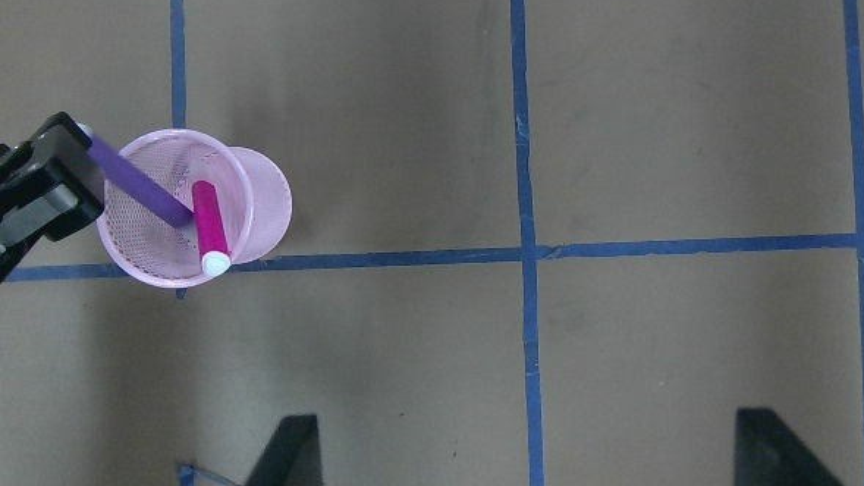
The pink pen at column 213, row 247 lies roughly 27.3 cm from the fingertips.
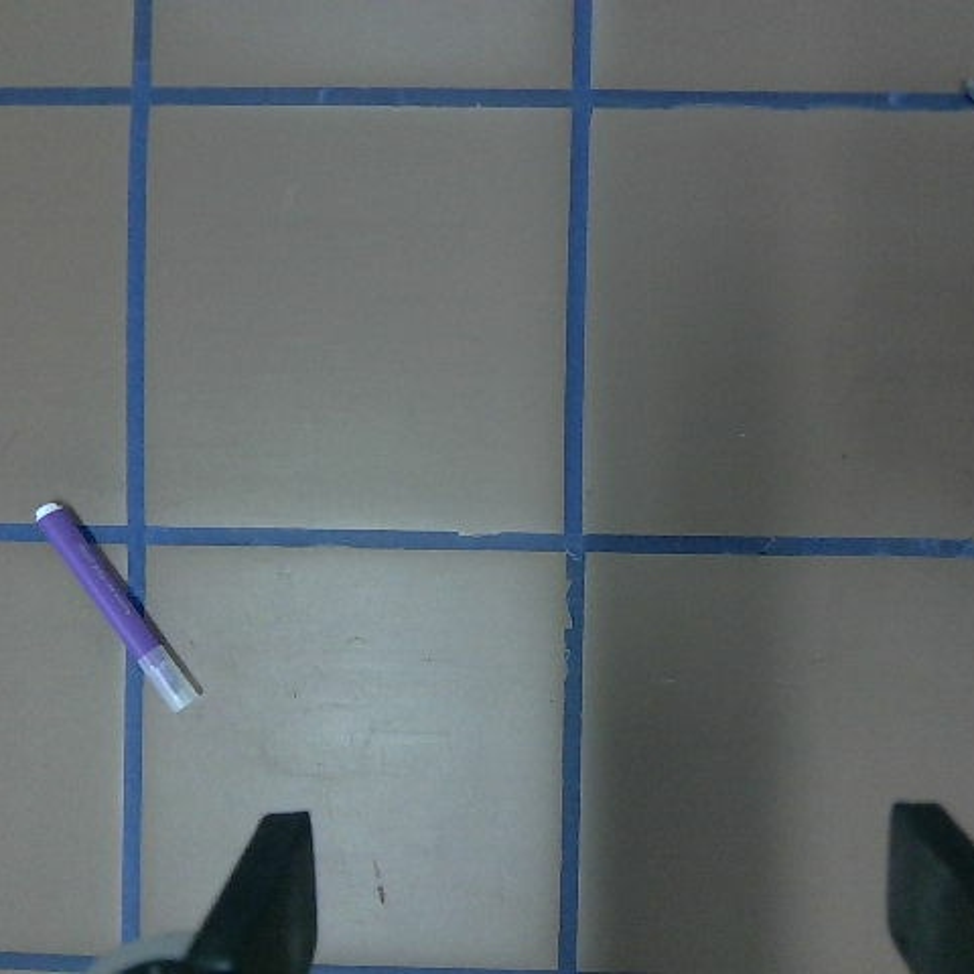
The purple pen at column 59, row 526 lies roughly 44.6 cm from the fingertips.
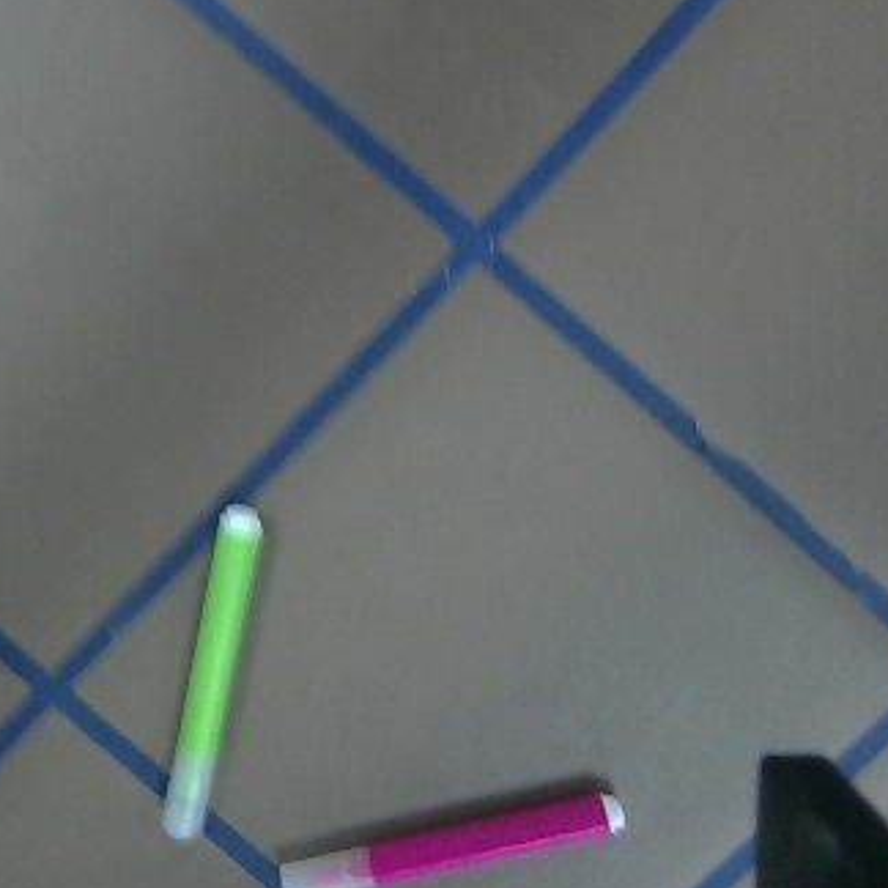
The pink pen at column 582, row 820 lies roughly 35.7 cm from the fingertips.
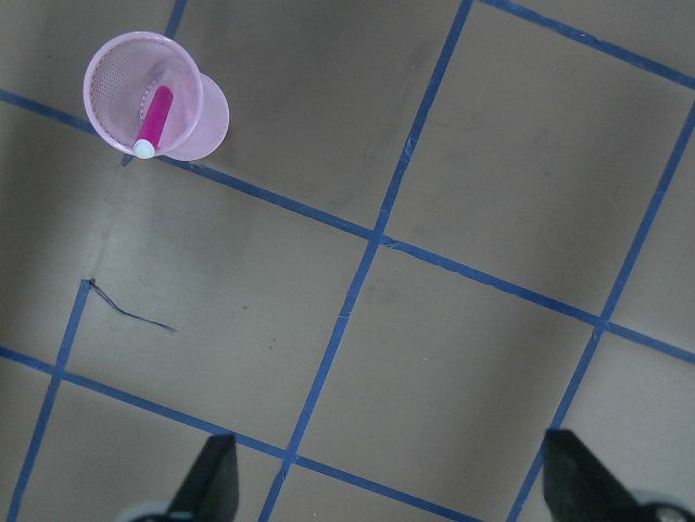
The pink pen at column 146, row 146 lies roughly 29.5 cm from the fingertips.
